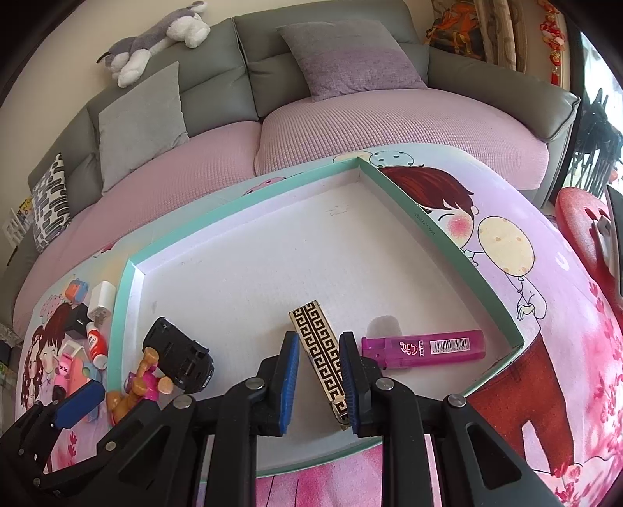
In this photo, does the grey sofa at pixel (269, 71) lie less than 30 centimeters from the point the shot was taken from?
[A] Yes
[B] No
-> [B]
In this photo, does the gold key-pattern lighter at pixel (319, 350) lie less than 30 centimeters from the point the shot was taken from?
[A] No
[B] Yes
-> [B]
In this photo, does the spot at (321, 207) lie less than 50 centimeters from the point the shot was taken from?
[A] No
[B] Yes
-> [B]
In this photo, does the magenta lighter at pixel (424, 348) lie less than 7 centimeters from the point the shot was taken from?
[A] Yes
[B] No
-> [B]
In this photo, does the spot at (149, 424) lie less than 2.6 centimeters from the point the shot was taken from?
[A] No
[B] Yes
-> [A]
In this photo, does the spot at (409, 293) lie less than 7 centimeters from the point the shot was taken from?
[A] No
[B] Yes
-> [A]
